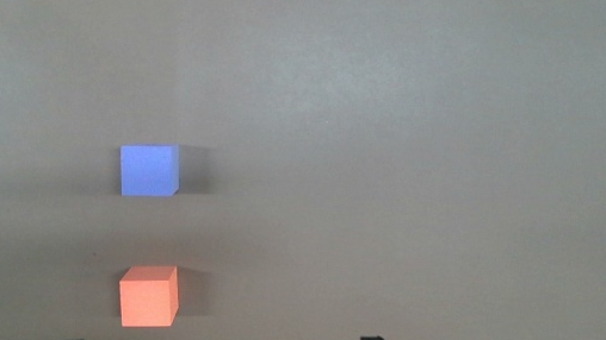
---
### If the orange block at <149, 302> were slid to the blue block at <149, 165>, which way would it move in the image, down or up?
up

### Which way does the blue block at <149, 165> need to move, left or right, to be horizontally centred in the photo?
right

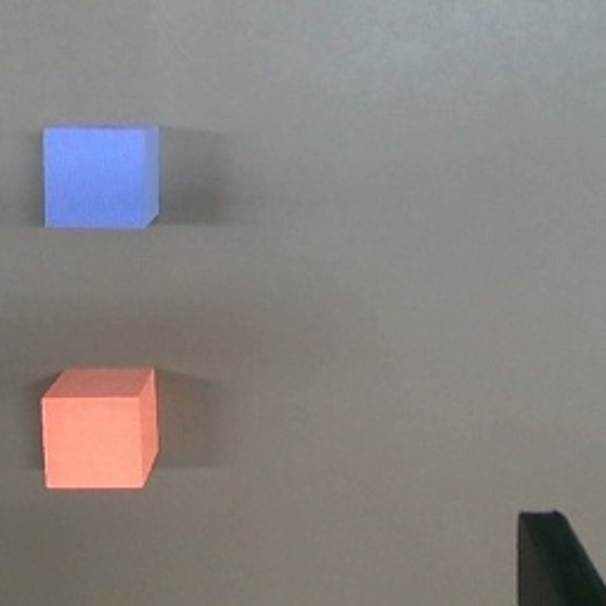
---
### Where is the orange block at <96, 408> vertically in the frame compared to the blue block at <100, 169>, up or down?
down

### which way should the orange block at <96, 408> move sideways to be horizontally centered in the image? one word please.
right

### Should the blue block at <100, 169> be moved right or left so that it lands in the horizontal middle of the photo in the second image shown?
right

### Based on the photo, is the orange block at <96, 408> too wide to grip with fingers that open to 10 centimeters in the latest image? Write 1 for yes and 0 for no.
0

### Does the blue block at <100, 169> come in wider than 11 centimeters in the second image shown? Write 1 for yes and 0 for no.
0

